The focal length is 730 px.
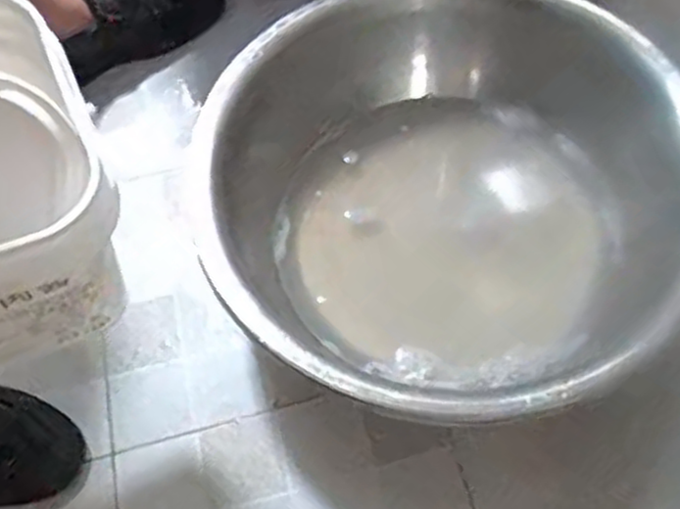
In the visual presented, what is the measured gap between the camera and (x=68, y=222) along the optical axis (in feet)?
1.236

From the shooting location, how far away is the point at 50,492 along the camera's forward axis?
664mm

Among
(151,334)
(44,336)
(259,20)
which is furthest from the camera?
(259,20)

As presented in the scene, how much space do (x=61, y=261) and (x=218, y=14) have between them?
623 mm

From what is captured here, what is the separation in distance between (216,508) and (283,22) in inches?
17.88

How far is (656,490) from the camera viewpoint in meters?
0.623

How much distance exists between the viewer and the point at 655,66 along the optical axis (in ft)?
2.195

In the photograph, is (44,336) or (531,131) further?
(531,131)

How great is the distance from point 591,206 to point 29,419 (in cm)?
58.1

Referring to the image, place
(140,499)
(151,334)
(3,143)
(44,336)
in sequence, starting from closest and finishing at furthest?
(3,143) → (44,336) → (140,499) → (151,334)

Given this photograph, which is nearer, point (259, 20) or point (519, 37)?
point (519, 37)

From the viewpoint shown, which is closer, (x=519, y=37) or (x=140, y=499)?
(x=140, y=499)

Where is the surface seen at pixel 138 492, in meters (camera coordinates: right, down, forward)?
(-0.179, 0.213, 0.666)

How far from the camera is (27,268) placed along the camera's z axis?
14.83 inches

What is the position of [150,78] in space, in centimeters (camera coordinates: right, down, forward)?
(-23.5, -21.9, 91.1)

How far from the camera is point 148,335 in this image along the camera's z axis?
740 mm

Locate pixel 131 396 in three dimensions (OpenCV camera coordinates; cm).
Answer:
(-19.8, 13.5, 70.9)

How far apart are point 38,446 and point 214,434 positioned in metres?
0.153

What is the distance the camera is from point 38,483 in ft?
2.174

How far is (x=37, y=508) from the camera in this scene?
658 mm

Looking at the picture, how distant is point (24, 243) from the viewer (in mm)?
365

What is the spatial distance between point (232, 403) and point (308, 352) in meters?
0.169

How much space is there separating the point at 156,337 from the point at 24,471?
0.163 meters
